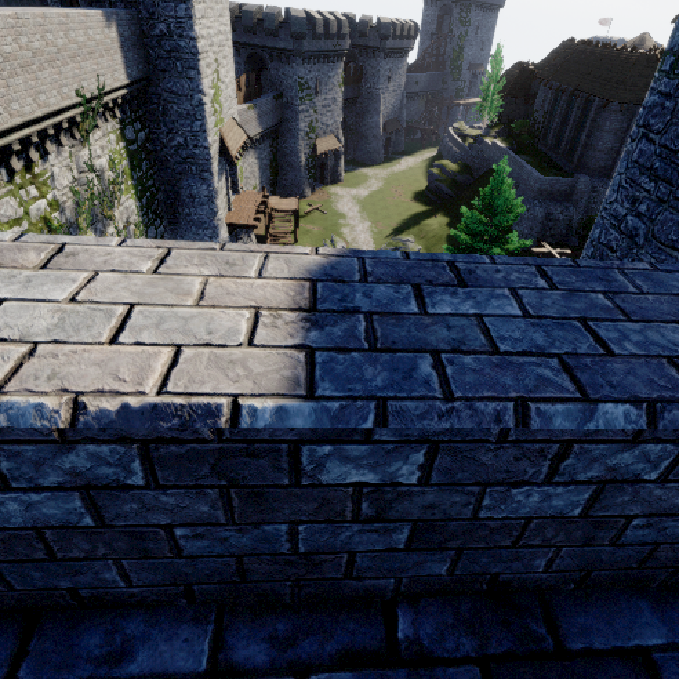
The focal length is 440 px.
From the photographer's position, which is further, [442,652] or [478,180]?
[478,180]

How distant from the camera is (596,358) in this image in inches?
52.1

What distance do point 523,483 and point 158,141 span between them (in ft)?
91.0

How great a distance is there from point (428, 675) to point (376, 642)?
0.21m

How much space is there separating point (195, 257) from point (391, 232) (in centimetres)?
4464

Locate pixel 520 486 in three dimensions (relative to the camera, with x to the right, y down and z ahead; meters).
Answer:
(0.55, 0.44, 1.30)

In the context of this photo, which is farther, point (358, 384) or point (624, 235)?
point (624, 235)

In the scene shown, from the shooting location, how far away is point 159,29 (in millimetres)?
21603

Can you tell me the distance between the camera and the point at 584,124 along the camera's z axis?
3720cm

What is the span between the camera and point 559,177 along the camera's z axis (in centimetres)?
3672

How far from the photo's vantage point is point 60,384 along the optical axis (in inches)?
44.8

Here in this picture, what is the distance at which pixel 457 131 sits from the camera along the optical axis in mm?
64454

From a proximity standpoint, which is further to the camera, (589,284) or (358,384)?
(589,284)

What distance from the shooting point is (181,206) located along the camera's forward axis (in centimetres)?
2656

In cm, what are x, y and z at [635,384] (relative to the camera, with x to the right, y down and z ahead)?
(86, 13, 123)

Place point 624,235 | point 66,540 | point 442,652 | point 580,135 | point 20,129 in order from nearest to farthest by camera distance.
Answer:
point 66,540, point 442,652, point 624,235, point 20,129, point 580,135

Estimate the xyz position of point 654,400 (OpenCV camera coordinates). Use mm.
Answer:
(882, 171, 1176)

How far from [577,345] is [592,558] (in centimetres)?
84

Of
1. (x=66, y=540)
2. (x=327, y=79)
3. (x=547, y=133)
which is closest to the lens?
(x=66, y=540)

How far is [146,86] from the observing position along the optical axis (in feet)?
75.0

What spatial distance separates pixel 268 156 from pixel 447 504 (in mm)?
49878

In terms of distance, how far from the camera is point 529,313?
4.96ft

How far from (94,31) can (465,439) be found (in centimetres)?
2219
